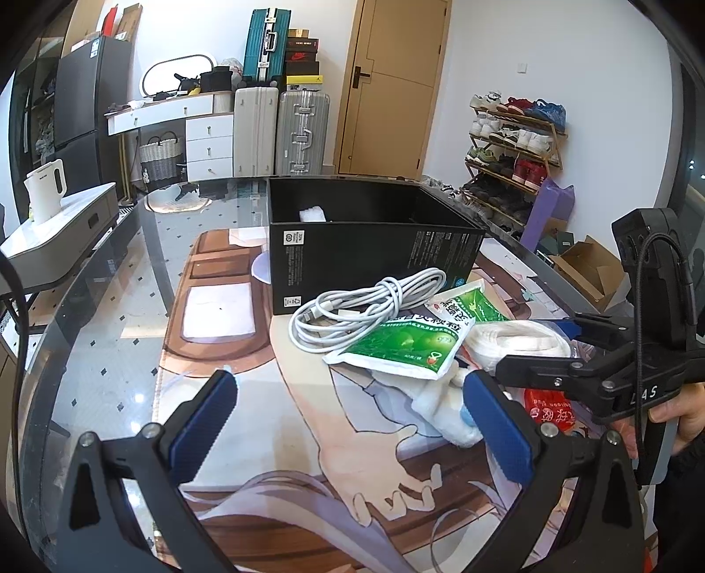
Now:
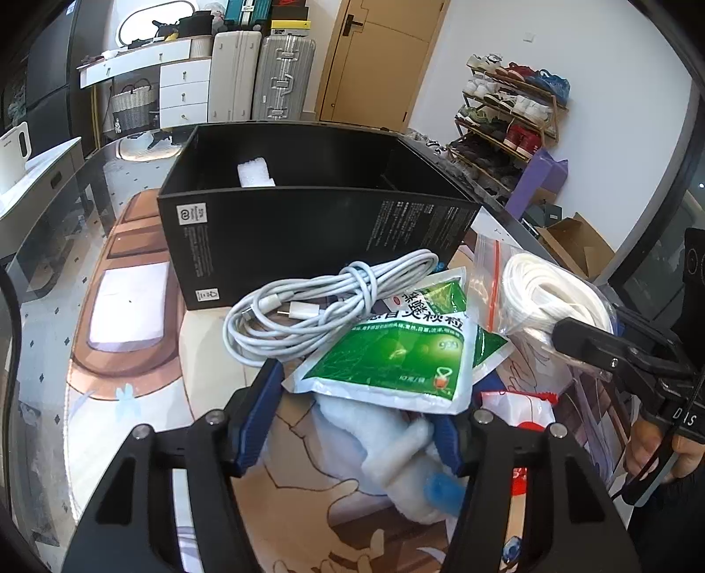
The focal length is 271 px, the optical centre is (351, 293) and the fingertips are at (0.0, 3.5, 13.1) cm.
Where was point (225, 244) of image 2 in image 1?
[311, 262]
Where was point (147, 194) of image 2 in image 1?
[215, 232]
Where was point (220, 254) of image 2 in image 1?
[307, 268]
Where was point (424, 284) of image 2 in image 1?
[453, 293]
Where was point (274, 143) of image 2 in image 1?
[324, 194]
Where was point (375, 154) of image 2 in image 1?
[403, 202]
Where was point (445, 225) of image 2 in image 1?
[461, 248]
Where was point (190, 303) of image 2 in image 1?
[277, 308]
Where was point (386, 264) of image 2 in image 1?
[408, 278]
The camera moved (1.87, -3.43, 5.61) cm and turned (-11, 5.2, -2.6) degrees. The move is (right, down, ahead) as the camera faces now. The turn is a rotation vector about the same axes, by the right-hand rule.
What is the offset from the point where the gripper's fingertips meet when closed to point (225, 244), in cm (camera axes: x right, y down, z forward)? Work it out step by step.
Same point in image 1: (311, 262)
Lens distortion: too large to triangulate
Estimated depth ≈ 11.3 cm
Right of the camera ≈ -5.7 cm
Down from the camera ≈ -2.2 cm
From the fingertips = (right, down, depth) − fingertips = (-5.7, -2.2, 11.3) − (0.0, 3.5, 13.1) = (-5.7, -5.7, -1.8) cm
Would closing now pinch that exact spot? no
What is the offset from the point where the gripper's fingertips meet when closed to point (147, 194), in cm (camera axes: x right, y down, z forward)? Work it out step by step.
Same point in image 1: (215, 232)
Lens distortion: too large to triangulate
Estimated depth ≈ 20.1 cm
Right of the camera ≈ -20.4 cm
Down from the camera ≈ -9.9 cm
From the fingertips = (right, down, depth) − fingertips = (-20.4, -9.9, 20.1) − (0.0, 3.5, 13.1) = (-20.4, -13.4, 7.0) cm
Would closing now pinch that exact spot? no
